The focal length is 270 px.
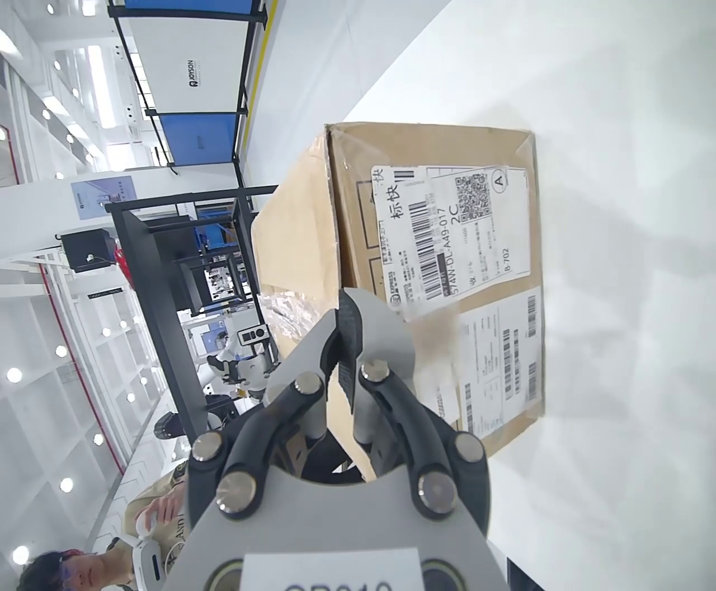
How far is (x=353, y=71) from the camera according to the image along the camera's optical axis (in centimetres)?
133.0

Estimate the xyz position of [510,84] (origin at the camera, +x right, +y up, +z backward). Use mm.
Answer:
(117, 161, -182)

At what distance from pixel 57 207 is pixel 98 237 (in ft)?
1.696

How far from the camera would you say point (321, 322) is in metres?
0.114

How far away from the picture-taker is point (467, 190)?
0.161m

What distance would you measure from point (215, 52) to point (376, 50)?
198.1 centimetres

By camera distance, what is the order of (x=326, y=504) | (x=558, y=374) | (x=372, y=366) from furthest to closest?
1. (x=558, y=374)
2. (x=372, y=366)
3. (x=326, y=504)

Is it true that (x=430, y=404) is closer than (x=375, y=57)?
Yes

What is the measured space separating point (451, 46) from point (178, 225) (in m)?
1.127

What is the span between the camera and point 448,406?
0.177m

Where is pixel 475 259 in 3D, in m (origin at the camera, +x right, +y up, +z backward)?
(0.080, 0.027, -0.171)

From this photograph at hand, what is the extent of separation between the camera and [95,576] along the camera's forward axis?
0.772m

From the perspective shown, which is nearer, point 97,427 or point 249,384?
point 249,384

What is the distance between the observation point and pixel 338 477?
0.904 m

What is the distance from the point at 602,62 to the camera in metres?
0.133

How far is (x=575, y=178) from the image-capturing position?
0.548ft

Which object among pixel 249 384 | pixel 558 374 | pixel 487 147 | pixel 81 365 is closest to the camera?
pixel 487 147

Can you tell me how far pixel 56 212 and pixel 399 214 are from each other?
445.2 centimetres

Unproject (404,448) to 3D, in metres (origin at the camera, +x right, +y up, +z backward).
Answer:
(0.013, -0.036, -0.068)

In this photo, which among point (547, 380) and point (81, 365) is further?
point (81, 365)

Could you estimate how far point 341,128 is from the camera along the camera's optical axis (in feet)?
0.399

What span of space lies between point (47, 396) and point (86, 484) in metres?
1.301

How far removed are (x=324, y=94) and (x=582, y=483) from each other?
6.816 ft
